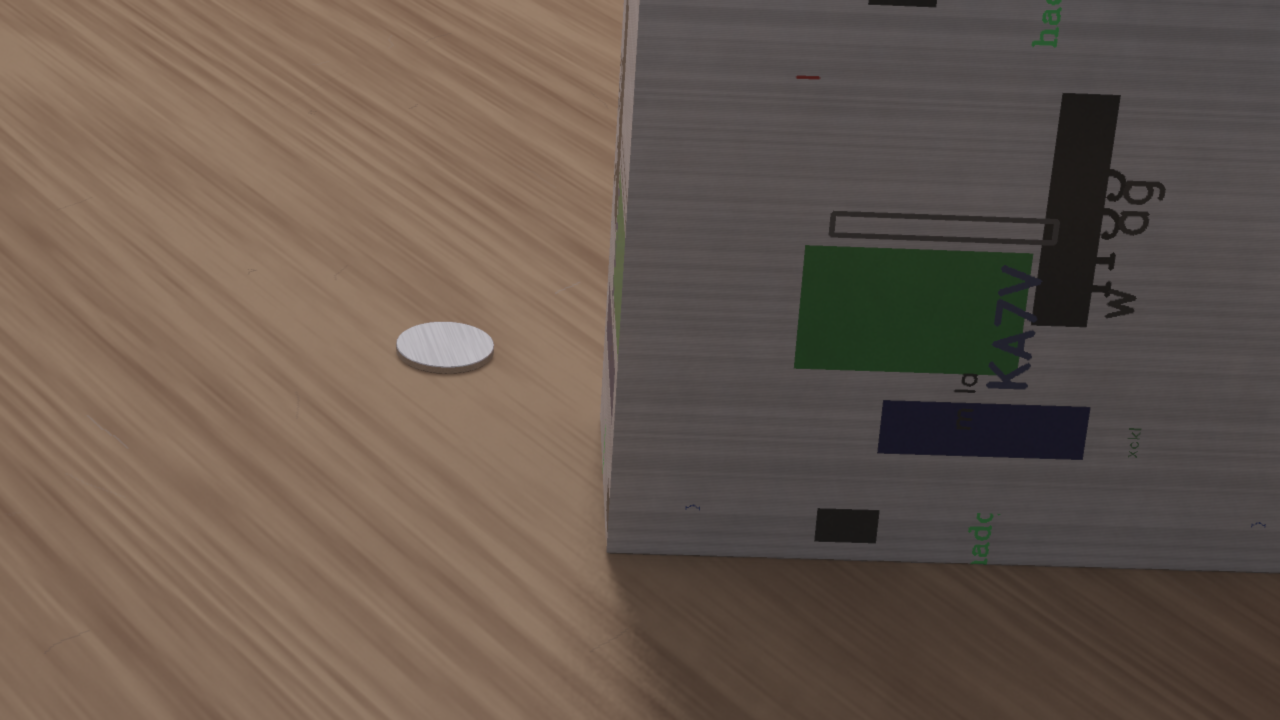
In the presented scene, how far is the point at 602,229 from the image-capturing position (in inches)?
29.19

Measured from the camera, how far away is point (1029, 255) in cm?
56.7

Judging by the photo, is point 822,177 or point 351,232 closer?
point 822,177

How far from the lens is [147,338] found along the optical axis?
2.205 ft

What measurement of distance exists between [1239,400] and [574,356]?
0.169m

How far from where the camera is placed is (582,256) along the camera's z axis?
28.59 inches

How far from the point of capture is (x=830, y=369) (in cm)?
57.7

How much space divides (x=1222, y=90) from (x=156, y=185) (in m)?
0.316

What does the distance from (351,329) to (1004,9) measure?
0.209 metres

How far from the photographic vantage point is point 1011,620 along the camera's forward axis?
0.583 m

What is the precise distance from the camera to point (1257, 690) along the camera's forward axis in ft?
1.853

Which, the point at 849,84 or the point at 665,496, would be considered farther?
the point at 665,496

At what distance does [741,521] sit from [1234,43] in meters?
0.143

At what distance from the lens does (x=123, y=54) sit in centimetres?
83.1

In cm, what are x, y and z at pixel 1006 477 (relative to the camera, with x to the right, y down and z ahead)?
(7.8, 2.5, 59.1)

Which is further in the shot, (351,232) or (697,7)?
(351,232)

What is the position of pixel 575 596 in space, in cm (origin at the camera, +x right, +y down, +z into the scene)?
(-1.3, 4.9, 58.2)
